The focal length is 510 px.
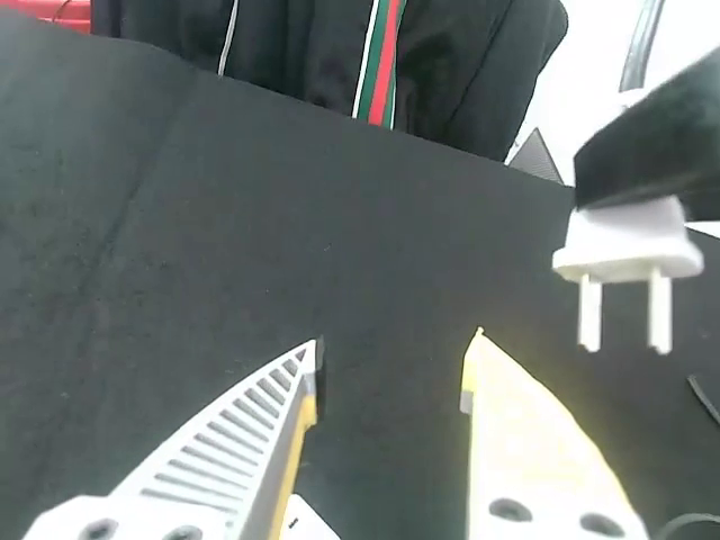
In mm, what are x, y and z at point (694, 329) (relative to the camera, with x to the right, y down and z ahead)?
(292, 55, 433)

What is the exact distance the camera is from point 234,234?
328 millimetres

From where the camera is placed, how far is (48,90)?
14.12 inches

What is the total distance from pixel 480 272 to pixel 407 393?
0.132 metres

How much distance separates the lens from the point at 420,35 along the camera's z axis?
460 mm

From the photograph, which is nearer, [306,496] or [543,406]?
[543,406]

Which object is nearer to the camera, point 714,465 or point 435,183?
point 714,465

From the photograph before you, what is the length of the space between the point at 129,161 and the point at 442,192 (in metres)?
0.246

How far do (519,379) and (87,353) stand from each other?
21.3cm

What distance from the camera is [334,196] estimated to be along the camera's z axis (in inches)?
15.25

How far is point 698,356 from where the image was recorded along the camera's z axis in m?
0.410

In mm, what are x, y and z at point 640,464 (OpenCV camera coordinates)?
(182, 124, 318)

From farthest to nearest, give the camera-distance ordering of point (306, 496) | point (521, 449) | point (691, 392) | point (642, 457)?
point (691, 392) → point (642, 457) → point (306, 496) → point (521, 449)

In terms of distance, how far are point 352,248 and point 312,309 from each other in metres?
0.066

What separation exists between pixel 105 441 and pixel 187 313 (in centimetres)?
7.7

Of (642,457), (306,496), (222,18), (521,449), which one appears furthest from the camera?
(222,18)

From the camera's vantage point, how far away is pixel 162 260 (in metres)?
0.296

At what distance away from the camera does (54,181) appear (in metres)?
0.308

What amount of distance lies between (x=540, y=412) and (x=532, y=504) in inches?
0.97

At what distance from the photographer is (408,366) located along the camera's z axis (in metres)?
0.306

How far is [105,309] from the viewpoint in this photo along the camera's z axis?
263 mm

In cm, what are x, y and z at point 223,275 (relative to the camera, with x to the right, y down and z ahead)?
(-7.4, 0.7, 30.4)
